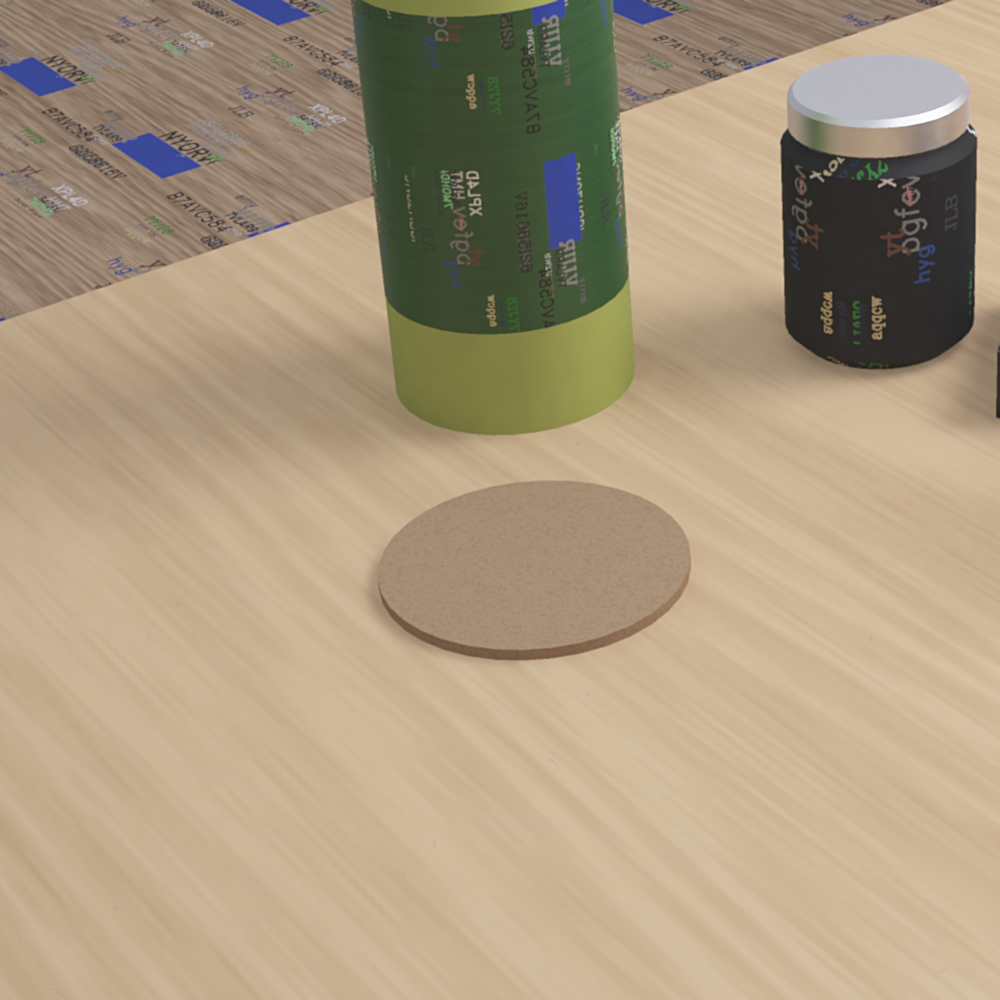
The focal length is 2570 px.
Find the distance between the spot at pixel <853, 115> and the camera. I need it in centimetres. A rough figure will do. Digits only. 88
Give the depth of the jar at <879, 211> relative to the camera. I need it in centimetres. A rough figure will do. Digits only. 89
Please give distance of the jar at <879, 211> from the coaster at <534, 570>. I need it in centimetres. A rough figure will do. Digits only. 18
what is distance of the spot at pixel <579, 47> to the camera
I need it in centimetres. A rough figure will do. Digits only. 85
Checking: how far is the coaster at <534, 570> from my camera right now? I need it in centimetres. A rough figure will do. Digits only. 82
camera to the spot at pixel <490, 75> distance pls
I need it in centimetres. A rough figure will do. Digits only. 84
